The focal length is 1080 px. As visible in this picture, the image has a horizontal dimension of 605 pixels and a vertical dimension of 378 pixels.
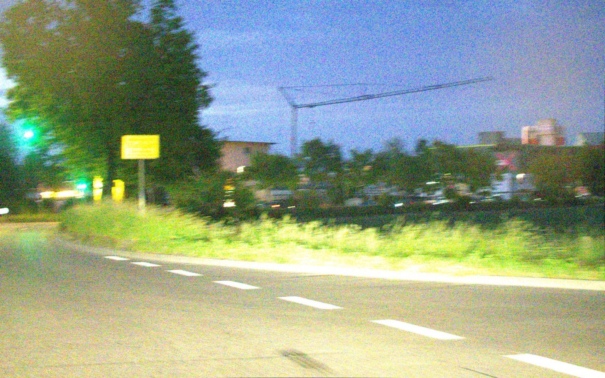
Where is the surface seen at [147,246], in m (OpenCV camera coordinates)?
(-3.55, 1.42, 25.01)

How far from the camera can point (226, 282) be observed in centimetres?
1695

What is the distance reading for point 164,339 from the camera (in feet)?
35.2

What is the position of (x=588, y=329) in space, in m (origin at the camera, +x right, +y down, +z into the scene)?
(2.89, 1.44, 10.84)

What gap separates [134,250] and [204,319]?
1393 centimetres

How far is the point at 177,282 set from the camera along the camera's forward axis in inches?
679

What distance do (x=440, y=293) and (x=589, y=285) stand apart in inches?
78.2

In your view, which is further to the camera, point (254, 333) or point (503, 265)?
point (503, 265)

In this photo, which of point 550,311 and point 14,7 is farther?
point 14,7

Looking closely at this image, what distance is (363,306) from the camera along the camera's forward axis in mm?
13264

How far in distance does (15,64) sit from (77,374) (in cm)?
3463

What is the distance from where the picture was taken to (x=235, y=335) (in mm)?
10795

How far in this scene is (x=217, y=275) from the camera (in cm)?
1870

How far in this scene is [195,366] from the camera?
9.00 meters

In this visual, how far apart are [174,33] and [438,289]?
98.3 ft

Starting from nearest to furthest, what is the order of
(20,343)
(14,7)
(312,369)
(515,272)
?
(312,369) < (20,343) < (515,272) < (14,7)

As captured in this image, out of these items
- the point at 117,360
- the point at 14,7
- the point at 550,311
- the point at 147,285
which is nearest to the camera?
the point at 117,360

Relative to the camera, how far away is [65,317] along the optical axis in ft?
41.3

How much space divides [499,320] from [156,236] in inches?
597

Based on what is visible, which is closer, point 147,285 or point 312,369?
point 312,369

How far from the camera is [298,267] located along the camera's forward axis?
18.9m

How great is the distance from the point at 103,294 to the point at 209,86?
1238 inches

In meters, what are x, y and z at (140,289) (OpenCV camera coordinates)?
(-2.37, 1.54, 16.02)
